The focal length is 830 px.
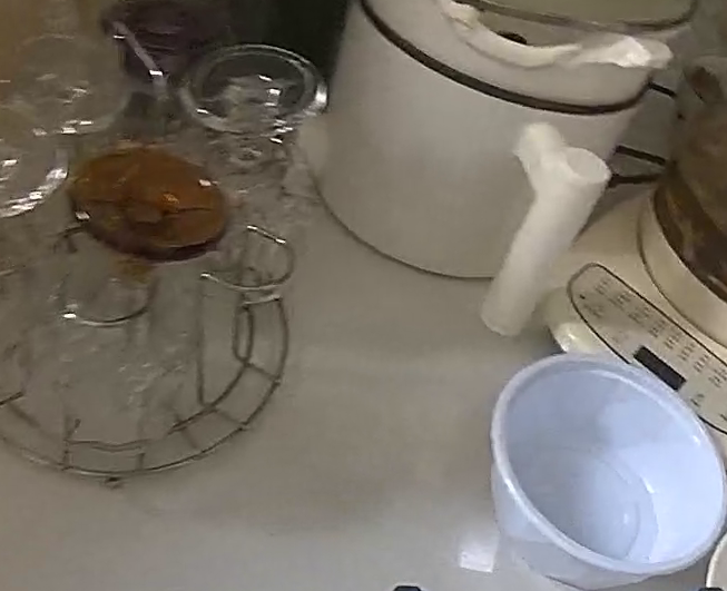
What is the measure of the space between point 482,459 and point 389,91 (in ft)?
0.623

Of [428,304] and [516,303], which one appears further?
[428,304]

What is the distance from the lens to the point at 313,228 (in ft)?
1.593

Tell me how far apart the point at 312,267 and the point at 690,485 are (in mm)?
233

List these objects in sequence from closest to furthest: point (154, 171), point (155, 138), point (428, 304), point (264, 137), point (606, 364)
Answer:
point (154, 171), point (155, 138), point (264, 137), point (606, 364), point (428, 304)

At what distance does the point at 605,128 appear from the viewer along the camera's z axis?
0.412 meters

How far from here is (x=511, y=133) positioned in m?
0.398

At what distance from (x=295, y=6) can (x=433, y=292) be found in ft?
0.625

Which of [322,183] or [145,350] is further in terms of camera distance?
[322,183]

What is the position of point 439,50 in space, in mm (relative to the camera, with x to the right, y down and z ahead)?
(32, -117, 385)

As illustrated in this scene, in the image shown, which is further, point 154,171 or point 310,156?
point 310,156

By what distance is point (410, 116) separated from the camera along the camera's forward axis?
1.360ft

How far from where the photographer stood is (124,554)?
1.077ft

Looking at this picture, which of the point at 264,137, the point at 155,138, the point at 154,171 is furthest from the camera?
the point at 264,137

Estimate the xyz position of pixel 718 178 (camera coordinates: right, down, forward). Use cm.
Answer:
(18.6, -6.7, 41.6)

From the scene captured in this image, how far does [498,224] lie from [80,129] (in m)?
0.229

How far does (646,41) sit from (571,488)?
22.3cm

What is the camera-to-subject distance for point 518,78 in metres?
0.379

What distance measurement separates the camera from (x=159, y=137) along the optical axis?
0.325 metres

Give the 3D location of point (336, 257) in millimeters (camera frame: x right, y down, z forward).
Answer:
(-15, -22, 475)

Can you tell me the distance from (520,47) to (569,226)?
8.7 centimetres

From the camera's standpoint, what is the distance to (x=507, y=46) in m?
0.368

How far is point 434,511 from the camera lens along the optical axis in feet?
1.229
